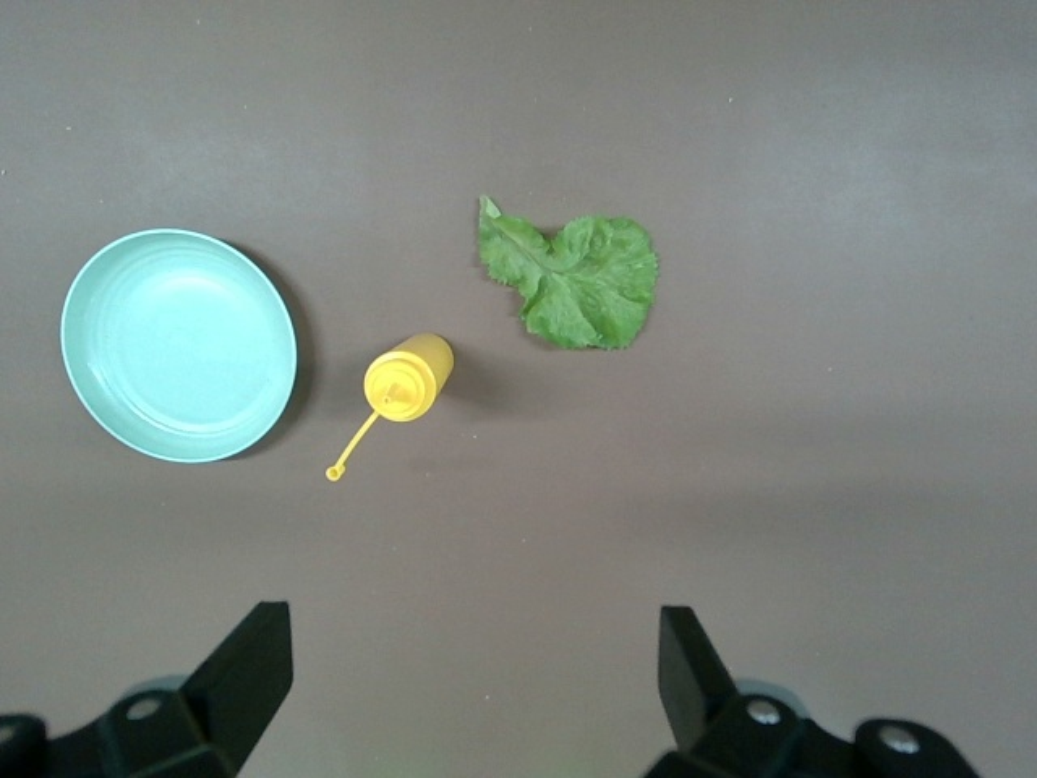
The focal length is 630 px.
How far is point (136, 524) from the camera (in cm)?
58.6
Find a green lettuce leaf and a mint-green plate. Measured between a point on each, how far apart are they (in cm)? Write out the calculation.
Green lettuce leaf: at (585, 282), depth ≈ 53.0 cm
Mint-green plate: at (179, 336), depth ≈ 54.4 cm
Gap in the image plane ≈ 35.6 cm
Depth gap = 54.4 − 53.0 = 1.4 cm
Total distance = √(gap in the image plane² + depth gap²) = √(35.6² + 1.4²) = 35.6 cm
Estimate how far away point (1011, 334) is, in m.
0.54
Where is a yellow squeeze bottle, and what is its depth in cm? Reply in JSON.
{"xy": [405, 380], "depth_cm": 40.1}
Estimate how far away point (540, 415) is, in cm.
56.2
